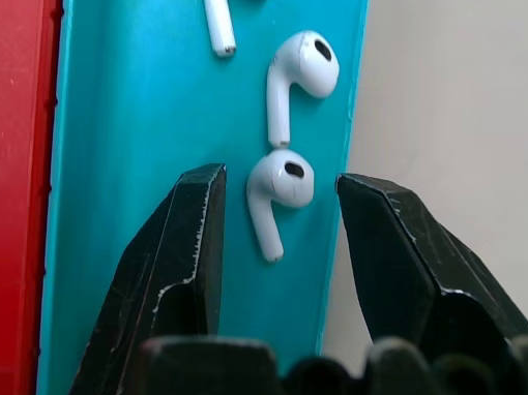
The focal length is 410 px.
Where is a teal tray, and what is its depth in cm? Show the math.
Position in the image: (151, 108)
Edges: (54, 145), (344, 167)
Size in pixels = sqrt((344 - 54)^2 + (167 - 145)^2) = 291 px
Actual size: about 7.4 cm
Depth = focal length * actual size / size in pixels = 410 * 7.4 / 291 = 10.4 cm
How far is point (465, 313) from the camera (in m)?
0.061
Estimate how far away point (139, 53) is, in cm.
10.4
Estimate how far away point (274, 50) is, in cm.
11.0
